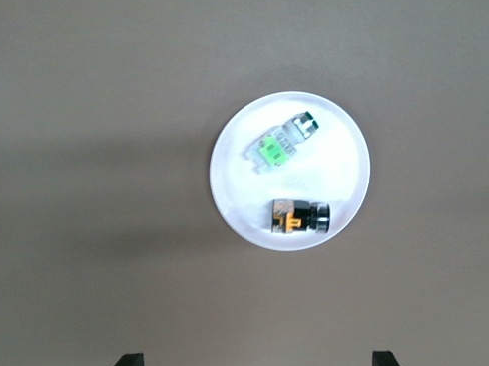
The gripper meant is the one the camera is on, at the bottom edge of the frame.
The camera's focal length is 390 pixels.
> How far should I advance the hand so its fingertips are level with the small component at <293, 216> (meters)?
Approx. 0.279 m
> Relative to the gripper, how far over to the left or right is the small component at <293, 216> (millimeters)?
Right 25 mm
